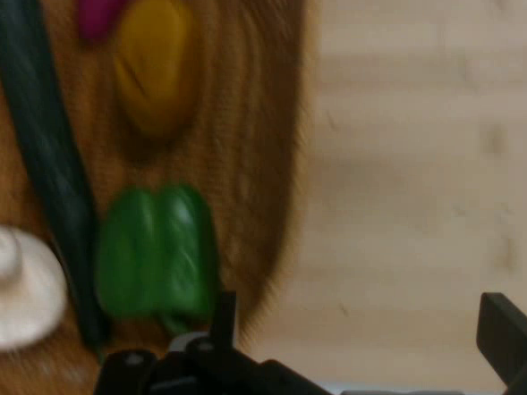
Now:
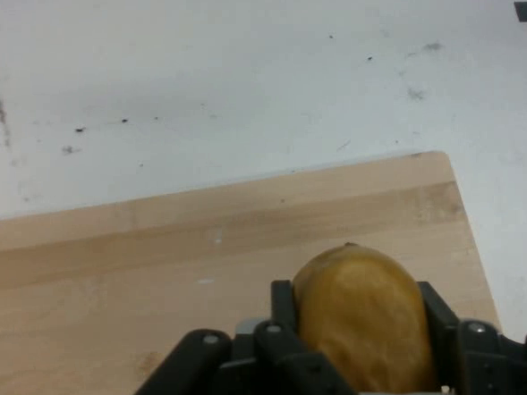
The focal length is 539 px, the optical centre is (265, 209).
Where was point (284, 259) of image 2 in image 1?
out of view
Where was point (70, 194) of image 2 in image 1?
out of view
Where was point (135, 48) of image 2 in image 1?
out of view
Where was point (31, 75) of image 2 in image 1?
out of view
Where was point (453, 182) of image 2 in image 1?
out of view
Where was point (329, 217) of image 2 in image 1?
out of view
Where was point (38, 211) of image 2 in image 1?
out of view
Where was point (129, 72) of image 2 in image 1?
out of view
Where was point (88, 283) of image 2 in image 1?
out of view
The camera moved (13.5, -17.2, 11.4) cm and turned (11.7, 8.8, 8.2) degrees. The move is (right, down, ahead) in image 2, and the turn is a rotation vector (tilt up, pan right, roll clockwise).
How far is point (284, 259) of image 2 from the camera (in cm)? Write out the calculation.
Same point in image 1: out of view, so can't triangulate
Depth by eye ~ 30.4 cm
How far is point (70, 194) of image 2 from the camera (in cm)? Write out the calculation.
Same point in image 1: out of view, so can't triangulate
Depth by eye ~ 33.4 cm
